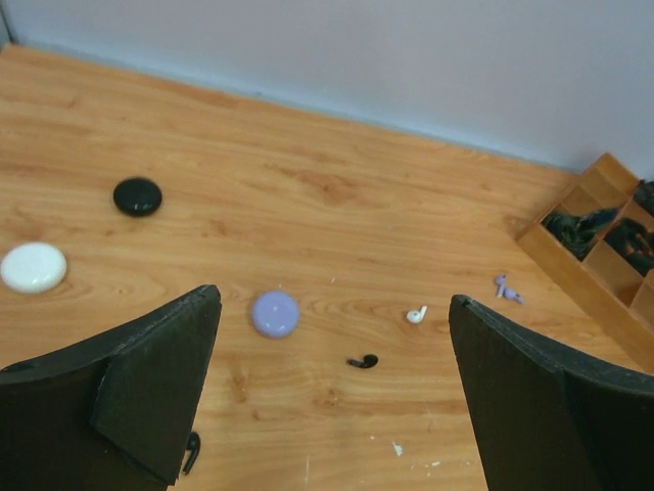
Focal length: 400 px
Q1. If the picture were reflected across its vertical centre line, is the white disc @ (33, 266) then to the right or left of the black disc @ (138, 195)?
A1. right

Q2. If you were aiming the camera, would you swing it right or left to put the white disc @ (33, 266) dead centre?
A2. left

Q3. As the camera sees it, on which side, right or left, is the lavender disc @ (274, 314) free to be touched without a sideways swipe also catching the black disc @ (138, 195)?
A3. right

